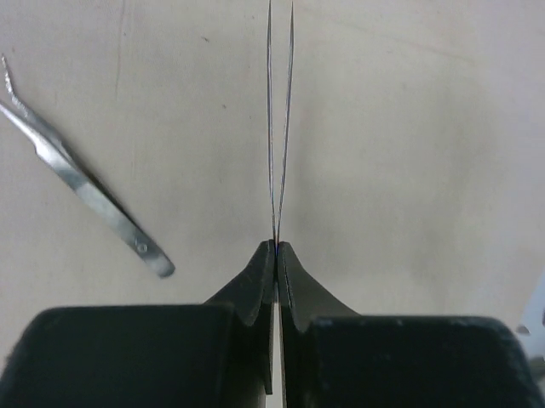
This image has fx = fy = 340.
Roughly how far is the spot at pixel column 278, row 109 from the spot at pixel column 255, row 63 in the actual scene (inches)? 0.9 inches.
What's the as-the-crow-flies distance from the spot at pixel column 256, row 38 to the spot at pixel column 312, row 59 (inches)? 1.0 inches.
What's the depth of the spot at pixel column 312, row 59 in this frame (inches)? 5.8 inches.
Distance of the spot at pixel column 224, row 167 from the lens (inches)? 6.2 inches.
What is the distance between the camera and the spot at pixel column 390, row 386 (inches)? 1.1 inches.
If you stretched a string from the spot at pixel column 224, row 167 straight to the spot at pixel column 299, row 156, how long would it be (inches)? 1.4 inches.
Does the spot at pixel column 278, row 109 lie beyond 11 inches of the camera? No.
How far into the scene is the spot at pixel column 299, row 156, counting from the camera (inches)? 6.3 inches.
